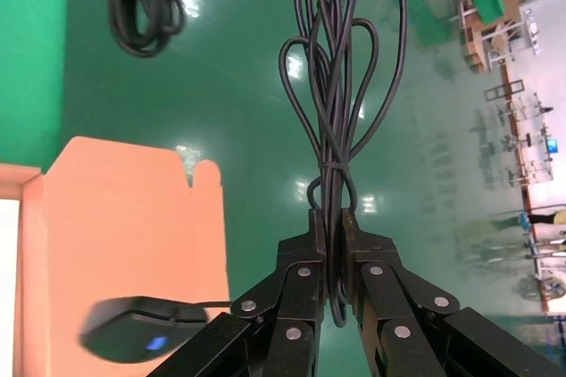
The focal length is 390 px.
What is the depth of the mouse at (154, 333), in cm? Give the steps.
Real span: about 7.2 cm
Opposite edges: (154, 298), (154, 358)
Span in the image = 358 - 298 = 60 px
Depth = focal length * real span / span in the image = 390 * 7.2 / 60 = 46.8 cm
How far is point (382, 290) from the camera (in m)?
0.103
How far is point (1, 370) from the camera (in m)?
0.391
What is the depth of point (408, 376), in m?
0.076
